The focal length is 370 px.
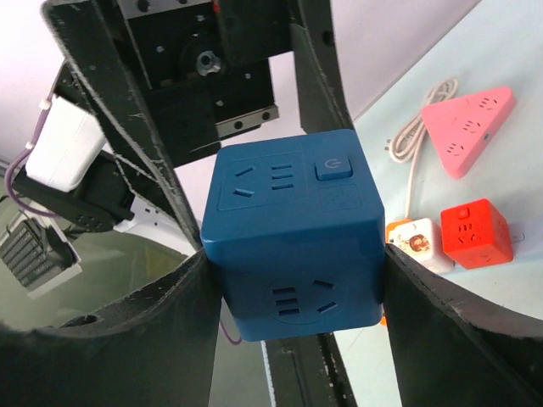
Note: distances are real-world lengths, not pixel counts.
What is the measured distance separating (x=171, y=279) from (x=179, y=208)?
0.077 metres

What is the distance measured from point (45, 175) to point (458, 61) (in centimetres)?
68.1

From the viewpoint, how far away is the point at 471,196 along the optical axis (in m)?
0.509

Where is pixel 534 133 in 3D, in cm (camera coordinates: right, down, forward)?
(36.9, -9.9, 47.7)

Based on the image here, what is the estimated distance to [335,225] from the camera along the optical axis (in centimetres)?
10.9

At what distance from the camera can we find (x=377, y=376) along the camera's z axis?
496 mm

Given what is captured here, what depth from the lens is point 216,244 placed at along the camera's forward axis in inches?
4.45

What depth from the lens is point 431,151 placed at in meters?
0.601

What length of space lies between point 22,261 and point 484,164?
1.078 meters

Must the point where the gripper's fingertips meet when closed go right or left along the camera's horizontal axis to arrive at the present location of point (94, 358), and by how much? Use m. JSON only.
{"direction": "left", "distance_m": 0.040}

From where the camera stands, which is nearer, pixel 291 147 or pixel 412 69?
pixel 291 147

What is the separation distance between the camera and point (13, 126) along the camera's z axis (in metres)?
0.771

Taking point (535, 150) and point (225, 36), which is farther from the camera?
point (535, 150)

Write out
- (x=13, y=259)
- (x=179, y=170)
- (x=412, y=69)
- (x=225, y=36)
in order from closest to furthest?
(x=225, y=36)
(x=412, y=69)
(x=179, y=170)
(x=13, y=259)

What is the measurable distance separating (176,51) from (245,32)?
0.041 meters

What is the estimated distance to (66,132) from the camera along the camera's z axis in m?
0.377

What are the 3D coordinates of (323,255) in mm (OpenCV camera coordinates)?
(17, 17, 115)

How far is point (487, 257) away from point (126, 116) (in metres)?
0.404

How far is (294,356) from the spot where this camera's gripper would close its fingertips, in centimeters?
53.5

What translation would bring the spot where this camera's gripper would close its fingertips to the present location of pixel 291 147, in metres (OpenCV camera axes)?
(-0.005, -0.040, -0.004)

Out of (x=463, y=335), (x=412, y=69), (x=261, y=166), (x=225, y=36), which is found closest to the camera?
(x=463, y=335)

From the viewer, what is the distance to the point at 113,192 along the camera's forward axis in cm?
52.5

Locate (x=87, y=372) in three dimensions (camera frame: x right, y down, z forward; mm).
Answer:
(-28, 26, 58)

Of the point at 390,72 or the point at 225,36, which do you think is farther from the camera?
the point at 390,72

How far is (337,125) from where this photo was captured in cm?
19.9

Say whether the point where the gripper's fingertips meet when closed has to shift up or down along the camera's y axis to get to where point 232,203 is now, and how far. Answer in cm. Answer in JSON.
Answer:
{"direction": "up", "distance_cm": 1.8}

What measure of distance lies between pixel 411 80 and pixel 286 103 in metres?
0.278
